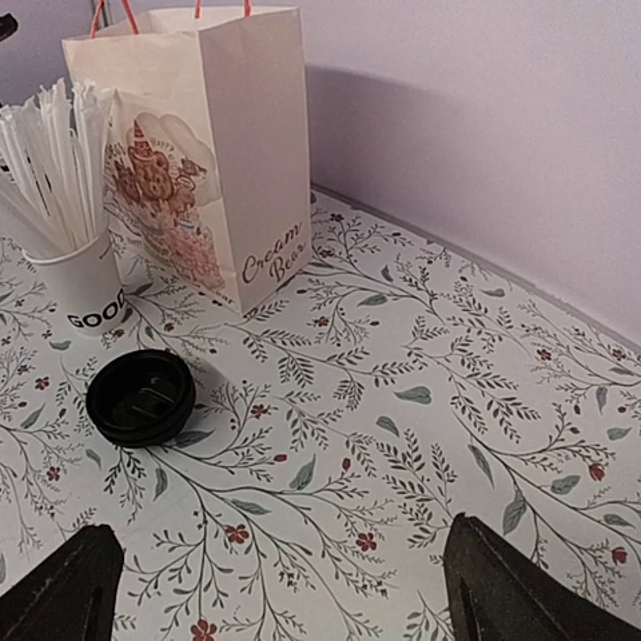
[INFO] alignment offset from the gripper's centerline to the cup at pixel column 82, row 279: 17.2 centimetres to the left; 4.6 centimetres down
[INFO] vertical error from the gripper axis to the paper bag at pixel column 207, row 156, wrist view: 5.7 centimetres up
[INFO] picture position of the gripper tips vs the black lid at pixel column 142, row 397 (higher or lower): Lower
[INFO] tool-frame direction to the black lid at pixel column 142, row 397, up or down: Down
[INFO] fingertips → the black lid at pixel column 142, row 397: 29.2 centimetres
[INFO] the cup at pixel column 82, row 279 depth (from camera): 38.6 centimetres
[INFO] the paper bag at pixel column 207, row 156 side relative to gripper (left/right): Left
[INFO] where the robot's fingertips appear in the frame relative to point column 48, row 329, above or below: Below
